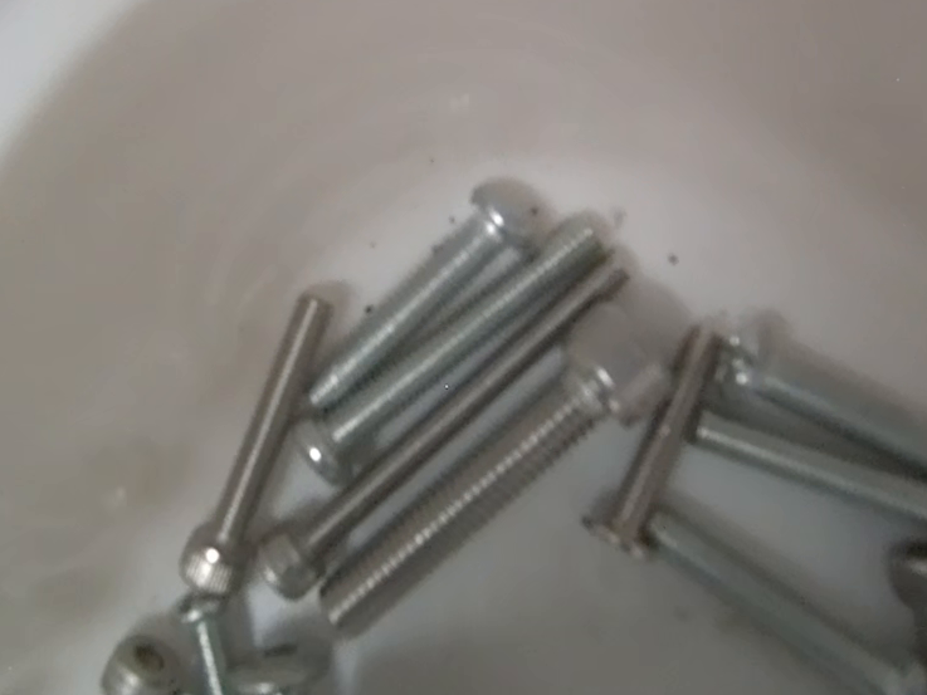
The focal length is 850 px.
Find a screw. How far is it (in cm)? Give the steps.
Position in the image: (611, 380)
Edges: (352, 633), (641, 338)
Size in the image = sqrt((641 - 352)^2 + (633 - 338)^2) = 413 px
Actual size ≈ 5.0 cm
Depth = focal length * actual size / size in the image = 850 * 5.0 / 413 = 10.3 cm
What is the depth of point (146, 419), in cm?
11.1
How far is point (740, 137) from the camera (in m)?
0.107
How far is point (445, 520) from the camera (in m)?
0.105
